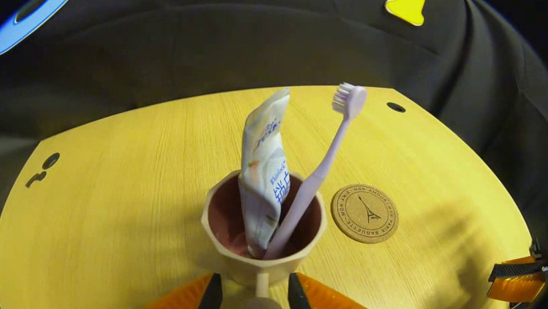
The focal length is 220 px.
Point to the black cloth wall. x=244, y=44
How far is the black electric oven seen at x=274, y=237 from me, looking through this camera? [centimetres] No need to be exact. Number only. not in frame
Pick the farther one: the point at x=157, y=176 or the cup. point at x=157, y=176
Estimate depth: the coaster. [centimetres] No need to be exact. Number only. 24
